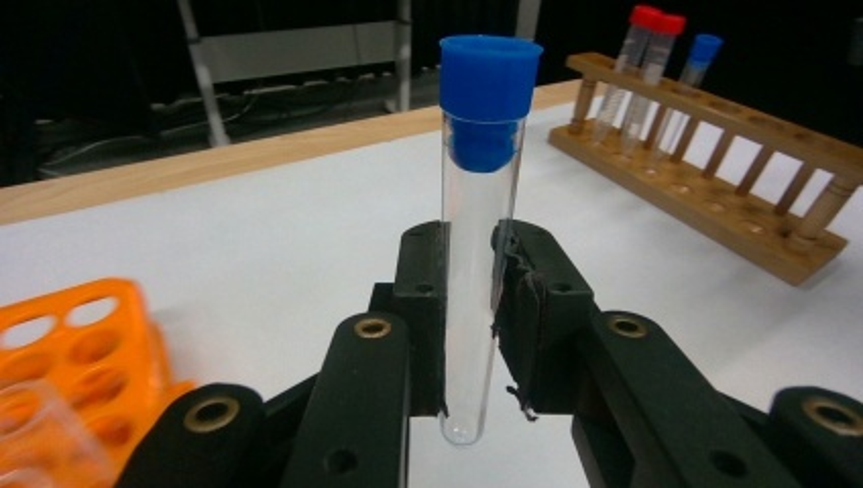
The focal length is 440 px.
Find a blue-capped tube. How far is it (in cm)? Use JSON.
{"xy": [489, 64], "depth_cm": 5.6}
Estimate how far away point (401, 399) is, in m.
0.058
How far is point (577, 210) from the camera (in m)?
0.356
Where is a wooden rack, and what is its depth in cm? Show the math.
Position in the image: (782, 240)
Endpoints: (571, 123), (831, 218)
Span in pixels = sqrt((831 - 571)^2 + (218 - 123)^2) = 277 px
True span ≈ 21.3 cm
Depth = focal length * true span / span in pixels = 440 * 21.3 / 277 = 33.8 cm
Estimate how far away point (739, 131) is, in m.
0.299
